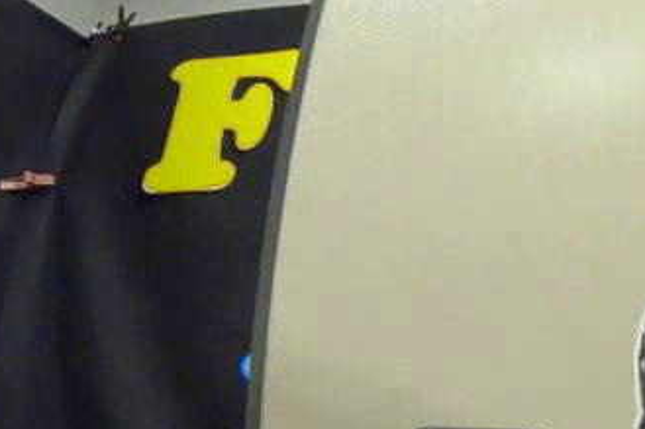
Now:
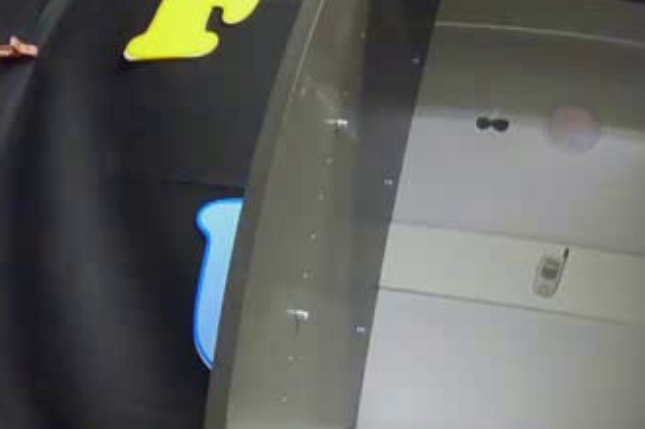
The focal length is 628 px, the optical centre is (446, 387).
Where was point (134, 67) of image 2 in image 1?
[155, 200]
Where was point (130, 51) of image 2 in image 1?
[148, 184]
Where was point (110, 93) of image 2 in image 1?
[136, 225]
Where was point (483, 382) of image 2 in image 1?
out of view
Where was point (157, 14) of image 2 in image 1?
[169, 140]
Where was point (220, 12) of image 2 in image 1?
[232, 136]
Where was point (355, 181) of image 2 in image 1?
hidden
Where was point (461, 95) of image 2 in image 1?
hidden
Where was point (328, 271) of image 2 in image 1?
out of view
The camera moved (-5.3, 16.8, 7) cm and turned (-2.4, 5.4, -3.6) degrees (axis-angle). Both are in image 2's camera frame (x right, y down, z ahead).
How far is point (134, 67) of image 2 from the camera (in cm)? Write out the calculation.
In image 1: (155, 200)
Lens distortion: too large to triangulate
Depth by eye: about 83.7 cm
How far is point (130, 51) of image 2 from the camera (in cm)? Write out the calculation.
In image 1: (148, 184)
Lens distortion: too large to triangulate
Depth by eye: about 83.9 cm
